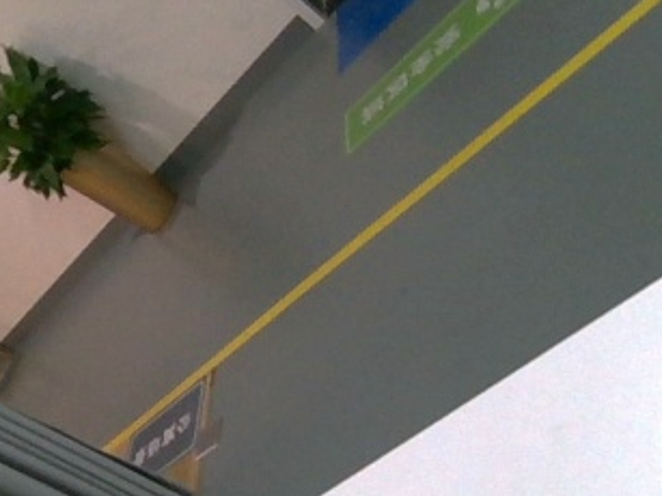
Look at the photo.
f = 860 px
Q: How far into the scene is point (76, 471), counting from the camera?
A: Roughly 2.079 m from the viewpoint.
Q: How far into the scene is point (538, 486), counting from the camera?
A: Roughly 0.505 m from the viewpoint.
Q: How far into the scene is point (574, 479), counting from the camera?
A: Roughly 0.488 m from the viewpoint.
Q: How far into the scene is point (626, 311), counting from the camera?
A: Roughly 0.534 m from the viewpoint.
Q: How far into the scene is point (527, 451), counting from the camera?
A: Roughly 0.528 m from the viewpoint.
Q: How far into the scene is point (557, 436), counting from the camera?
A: Roughly 0.517 m from the viewpoint.
